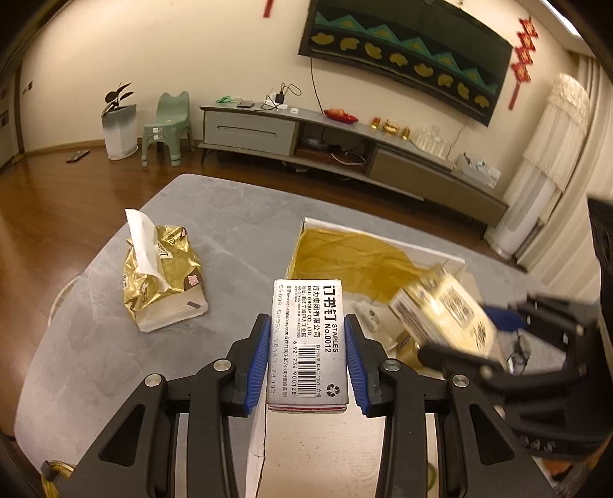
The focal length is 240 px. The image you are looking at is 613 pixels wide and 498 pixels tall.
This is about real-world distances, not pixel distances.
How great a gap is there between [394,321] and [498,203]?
1.71 meters

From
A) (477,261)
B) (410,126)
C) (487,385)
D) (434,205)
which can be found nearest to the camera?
(487,385)

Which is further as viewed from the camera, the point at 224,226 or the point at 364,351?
the point at 224,226

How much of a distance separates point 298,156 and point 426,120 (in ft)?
3.25

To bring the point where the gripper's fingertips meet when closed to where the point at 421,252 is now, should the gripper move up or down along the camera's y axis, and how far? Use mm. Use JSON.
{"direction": "up", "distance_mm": 44}

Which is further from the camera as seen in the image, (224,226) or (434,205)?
(434,205)

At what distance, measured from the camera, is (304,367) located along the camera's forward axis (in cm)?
10.1

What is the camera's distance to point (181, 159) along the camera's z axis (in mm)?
1513

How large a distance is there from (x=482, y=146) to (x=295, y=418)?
2124 millimetres

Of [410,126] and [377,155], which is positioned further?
[410,126]

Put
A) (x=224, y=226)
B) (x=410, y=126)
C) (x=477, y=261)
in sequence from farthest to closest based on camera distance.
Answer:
(x=410, y=126), (x=477, y=261), (x=224, y=226)

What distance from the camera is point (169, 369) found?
213 millimetres

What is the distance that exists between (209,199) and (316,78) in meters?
1.38

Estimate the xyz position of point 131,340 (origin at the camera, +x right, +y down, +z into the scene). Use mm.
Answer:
(-216, 100, 220)

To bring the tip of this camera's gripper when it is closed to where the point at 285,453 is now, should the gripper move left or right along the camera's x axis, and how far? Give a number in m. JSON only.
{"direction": "left", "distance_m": 0.021}

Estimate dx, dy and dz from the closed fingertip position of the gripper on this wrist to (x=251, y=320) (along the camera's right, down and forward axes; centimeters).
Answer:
(-6.8, 4.2, 15.3)

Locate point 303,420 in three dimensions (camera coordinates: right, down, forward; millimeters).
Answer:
(-3, 169, 207)

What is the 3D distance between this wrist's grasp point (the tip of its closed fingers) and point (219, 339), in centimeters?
17.3

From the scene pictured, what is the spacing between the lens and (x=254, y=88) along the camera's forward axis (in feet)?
4.29

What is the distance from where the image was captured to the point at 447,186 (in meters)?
1.30

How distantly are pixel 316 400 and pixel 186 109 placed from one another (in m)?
1.92

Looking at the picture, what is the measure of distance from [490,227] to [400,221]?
3.091ft

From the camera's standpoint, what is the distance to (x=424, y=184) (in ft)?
4.38

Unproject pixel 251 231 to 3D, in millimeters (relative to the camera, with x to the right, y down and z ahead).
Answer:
(-95, -49, 400)

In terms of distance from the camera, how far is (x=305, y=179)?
61.48 inches

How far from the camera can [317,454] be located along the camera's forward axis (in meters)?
0.18

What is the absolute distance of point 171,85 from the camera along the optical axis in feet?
4.09
